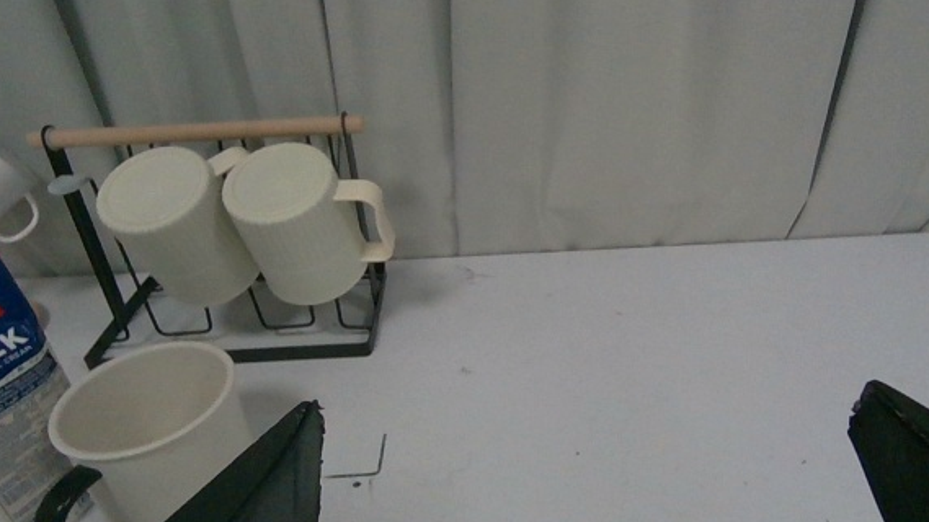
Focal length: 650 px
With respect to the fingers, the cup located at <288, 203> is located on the left.
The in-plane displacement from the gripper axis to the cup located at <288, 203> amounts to 15.3 cm left and 11.0 cm down.
